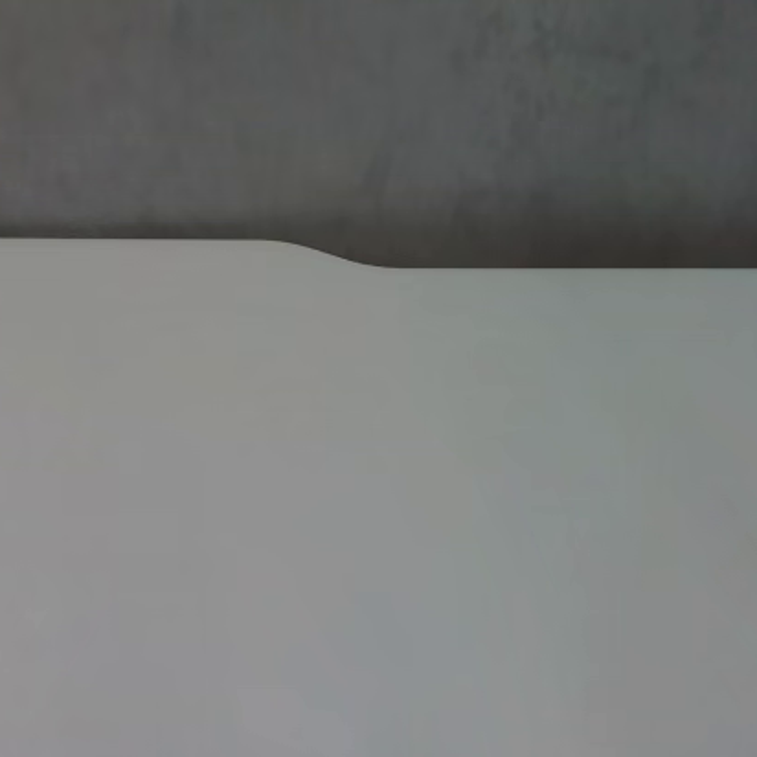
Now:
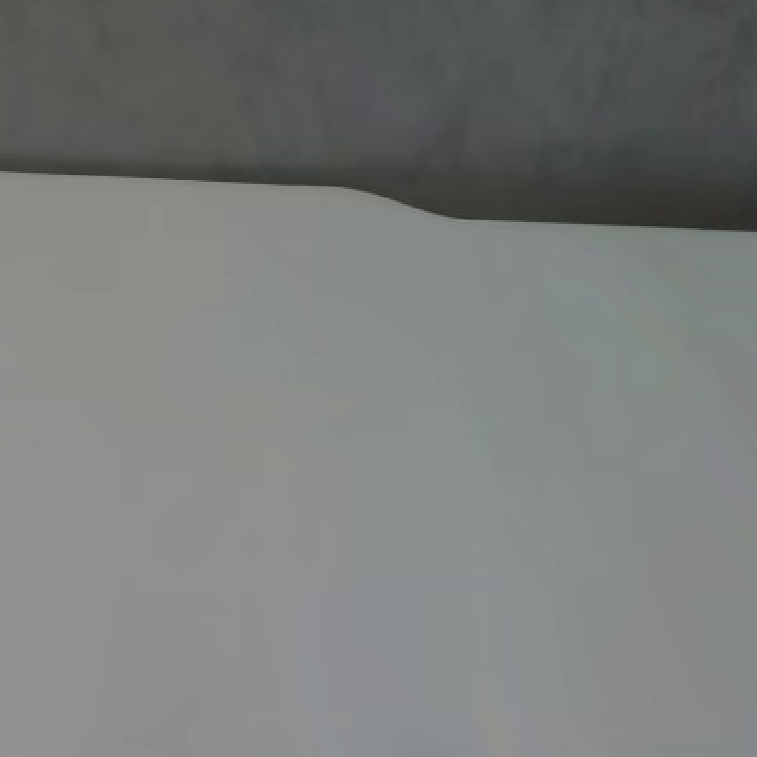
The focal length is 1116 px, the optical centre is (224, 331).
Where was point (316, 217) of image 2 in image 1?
[244, 269]
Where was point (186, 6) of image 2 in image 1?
[108, 70]
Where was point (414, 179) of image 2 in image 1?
[339, 227]
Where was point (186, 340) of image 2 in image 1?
[115, 401]
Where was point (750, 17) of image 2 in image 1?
[654, 65]
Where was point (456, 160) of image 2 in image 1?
[379, 208]
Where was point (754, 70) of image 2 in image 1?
[660, 115]
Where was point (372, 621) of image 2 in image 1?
[295, 680]
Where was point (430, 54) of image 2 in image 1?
[348, 108]
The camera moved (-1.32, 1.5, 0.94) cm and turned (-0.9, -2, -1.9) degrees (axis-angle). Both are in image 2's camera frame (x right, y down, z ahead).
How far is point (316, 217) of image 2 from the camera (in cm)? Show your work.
In image 1: (244, 269)
Lens distortion: small
With the camera's turn undone = (244, 269) rotated by (0.9, 2, 1.9) degrees = (285, 253)
Parallax in y = 253 − 217 = 36 px
Pixels from centre = 253 − 331 = -78 px
Depth = (focal length × move down − pixels from centre × move ahead) ÷ parallax = (1116 × 1.5 − (-78) × 0.94) ÷ 36 = (1674 − (-73.32)) ÷ 36 = 1747.32 ÷ 36 = 48.5 cm
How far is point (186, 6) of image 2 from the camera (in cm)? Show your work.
In image 1: (108, 70)
Lens distortion: small
With the camera's turn undone = (108, 70) rotated by (0.9, 2, 1.9) degrees = (156, 49)
Parallax in y = 49 − 6 = 43 px
Pixels from centre = 49 − 331 = -282 px
Depth = (focal length × move down − pixels from centre × move ahead) ÷ parallax = (1116 × 1.5 − (-282) × 0.94) ÷ 43 = (1674 − (-265.08)) ÷ 43 = 1939.08 ÷ 43 = 45.1 cm
